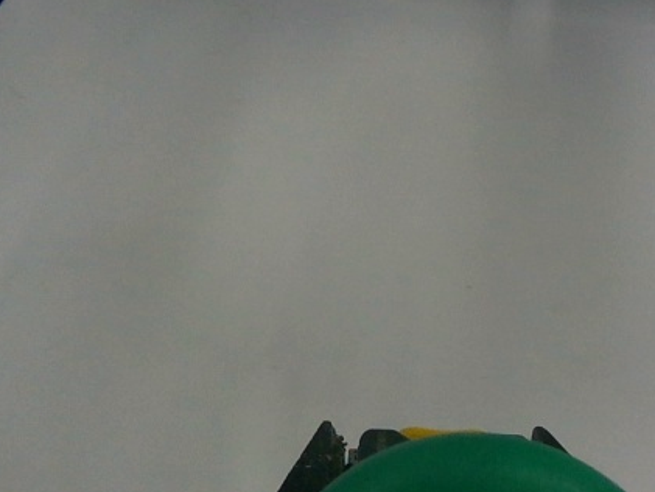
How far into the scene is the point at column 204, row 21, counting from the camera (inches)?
16.4 in
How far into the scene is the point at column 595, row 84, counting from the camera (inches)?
14.7 in
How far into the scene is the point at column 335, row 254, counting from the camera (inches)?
11.7 in
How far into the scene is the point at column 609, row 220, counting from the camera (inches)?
12.1 in
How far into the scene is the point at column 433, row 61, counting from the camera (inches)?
15.2 in
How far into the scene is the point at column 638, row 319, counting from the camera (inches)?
10.7 in
